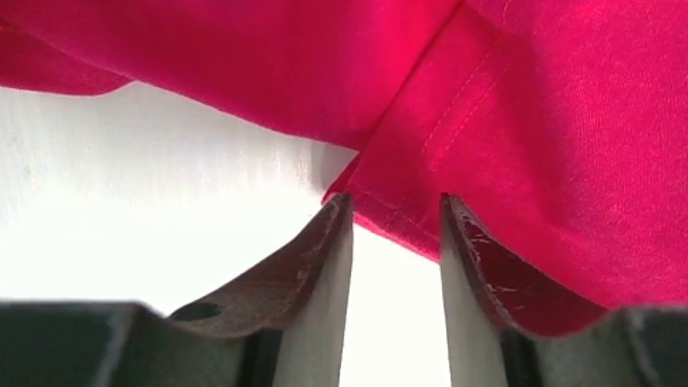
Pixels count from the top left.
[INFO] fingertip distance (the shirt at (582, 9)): 2.7 inches
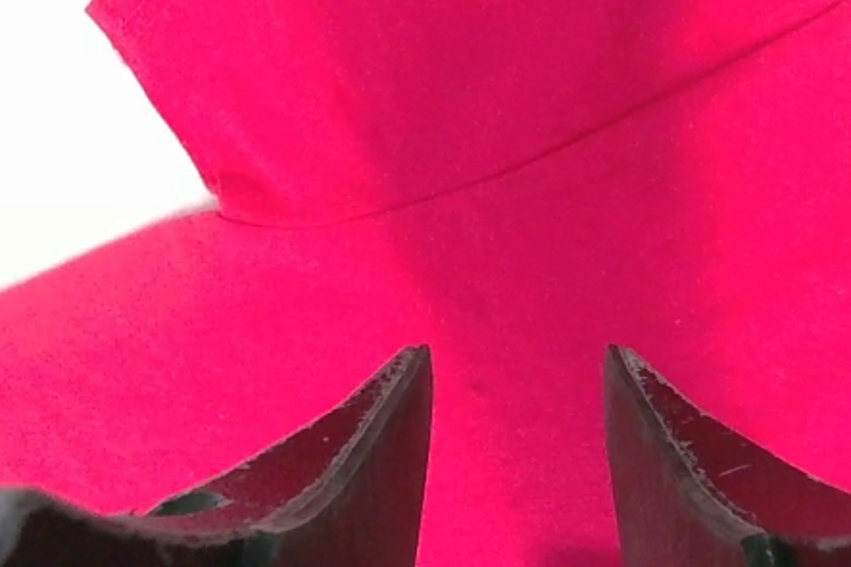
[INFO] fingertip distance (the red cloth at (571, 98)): 3.6 inches
